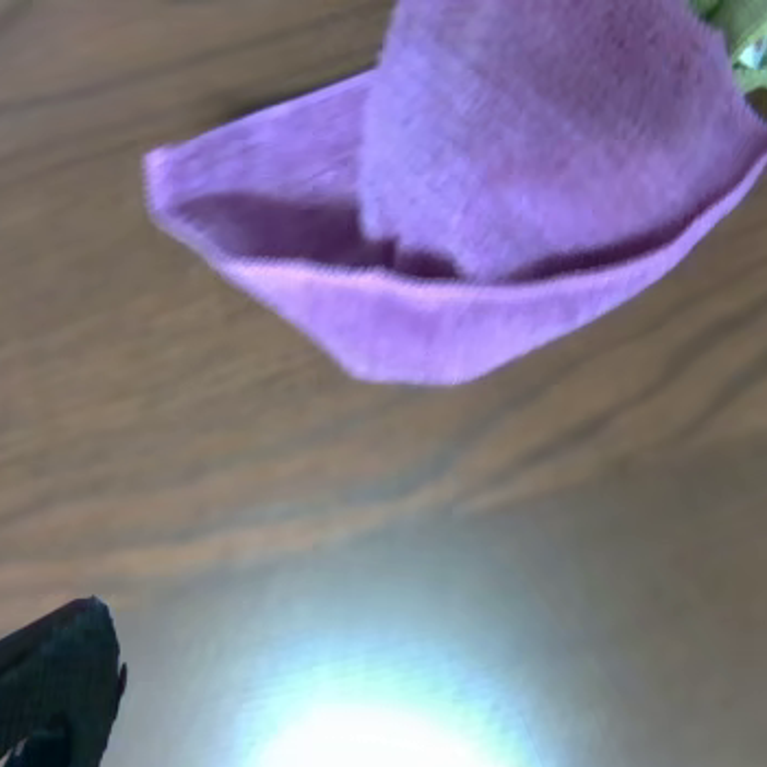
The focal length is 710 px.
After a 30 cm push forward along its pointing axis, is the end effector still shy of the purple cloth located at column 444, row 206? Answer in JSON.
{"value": false}

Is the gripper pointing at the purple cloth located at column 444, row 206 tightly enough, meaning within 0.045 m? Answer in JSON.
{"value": true}

